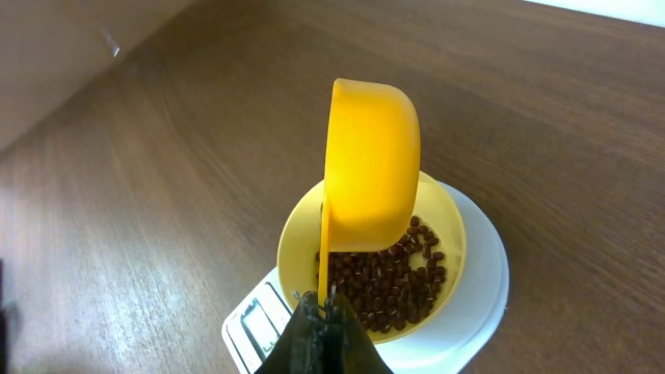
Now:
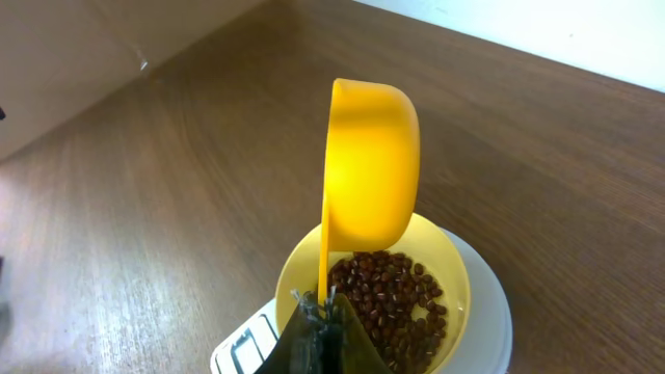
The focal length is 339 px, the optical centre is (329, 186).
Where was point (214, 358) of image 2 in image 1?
[225, 329]
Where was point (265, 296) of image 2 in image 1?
[267, 265]
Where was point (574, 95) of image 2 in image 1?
[556, 35]
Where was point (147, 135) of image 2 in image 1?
[129, 123]
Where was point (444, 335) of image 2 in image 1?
[443, 280]
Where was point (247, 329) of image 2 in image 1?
[254, 298]
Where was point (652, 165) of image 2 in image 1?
[635, 98]
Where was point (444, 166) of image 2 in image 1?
[431, 121]
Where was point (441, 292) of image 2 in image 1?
[437, 240]
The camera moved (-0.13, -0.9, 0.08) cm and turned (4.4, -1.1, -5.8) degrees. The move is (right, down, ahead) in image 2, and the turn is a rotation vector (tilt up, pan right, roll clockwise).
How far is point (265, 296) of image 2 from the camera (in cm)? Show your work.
Same point in image 1: (267, 265)
Lens distortion: small
Without the rotation = (267, 265) rotated by (-4.4, 1.1, 5.8) degrees = (263, 286)
Disparity in y = 286 - 296 = -10 px
Pixels from centre = 286 - 186 = 100 px
Depth = (focal length * move down - pixels from centre * move ahead) / disparity = (339 * (-0.9) - 100 * 0.08) / (-10) = (-305.1 - 8) / (-10) = -313.1 / (-10) = 31.3 cm
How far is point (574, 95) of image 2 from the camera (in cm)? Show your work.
Same point in image 1: (556, 35)
Lens distortion: small
Without the rotation = (556, 35) rotated by (-4.4, 1.1, 5.8) degrees = (572, 87)
Disparity in y = 87 - 95 = -8 px, too small to triangulate
Depth: about 35.9 cm
